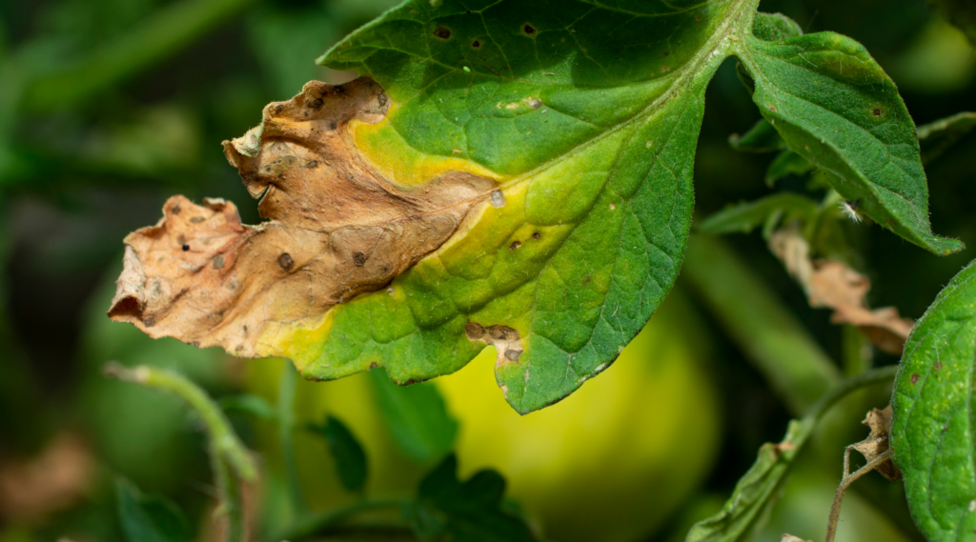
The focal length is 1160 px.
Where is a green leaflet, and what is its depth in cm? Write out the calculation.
Position in the image: (846, 126)
Edge pixels: (761, 16), (949, 252)
Span in the image = √((949 - 761)² + (252 - 16)²) = 302 px
True span ≈ 3.2 cm
Depth = focal length × true span / span in the image = 1160 × 3.2 / 302 = 12.3 cm
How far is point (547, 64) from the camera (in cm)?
12.9
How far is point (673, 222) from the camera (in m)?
0.127
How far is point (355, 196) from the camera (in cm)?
13.0
